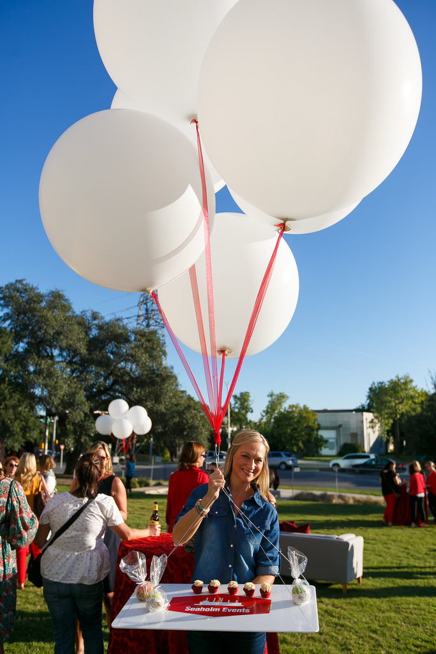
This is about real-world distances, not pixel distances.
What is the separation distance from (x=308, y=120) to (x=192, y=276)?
1352 millimetres

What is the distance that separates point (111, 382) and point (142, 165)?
2181cm

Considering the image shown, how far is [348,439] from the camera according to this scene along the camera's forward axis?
5691cm

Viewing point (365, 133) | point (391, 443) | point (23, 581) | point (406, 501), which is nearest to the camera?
point (365, 133)

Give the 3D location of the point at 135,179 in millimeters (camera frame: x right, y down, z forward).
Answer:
(-410, -730, 2268)

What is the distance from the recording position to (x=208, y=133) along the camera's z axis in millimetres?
2221

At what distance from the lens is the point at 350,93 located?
1944 mm

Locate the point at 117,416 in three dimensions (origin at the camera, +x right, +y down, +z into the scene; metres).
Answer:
(-2.86, 2.56, 13.09)

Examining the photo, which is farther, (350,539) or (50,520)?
(350,539)

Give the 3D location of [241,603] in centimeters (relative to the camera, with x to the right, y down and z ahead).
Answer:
(10, 122, 202)

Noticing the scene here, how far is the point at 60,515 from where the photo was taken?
2740mm

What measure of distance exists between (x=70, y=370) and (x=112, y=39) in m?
20.8

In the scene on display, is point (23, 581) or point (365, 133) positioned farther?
point (23, 581)

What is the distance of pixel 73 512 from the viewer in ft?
9.00

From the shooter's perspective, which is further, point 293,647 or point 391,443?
point 391,443

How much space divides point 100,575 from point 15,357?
19.7 metres

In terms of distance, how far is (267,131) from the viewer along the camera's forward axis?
207 centimetres

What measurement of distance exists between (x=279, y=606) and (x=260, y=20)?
2.55 metres

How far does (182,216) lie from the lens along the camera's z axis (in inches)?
92.9

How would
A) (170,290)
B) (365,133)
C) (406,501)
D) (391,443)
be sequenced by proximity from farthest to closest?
(391,443), (406,501), (170,290), (365,133)

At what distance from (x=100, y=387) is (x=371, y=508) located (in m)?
14.1

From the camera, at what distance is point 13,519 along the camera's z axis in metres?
2.99

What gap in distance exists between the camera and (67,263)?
8.40 ft
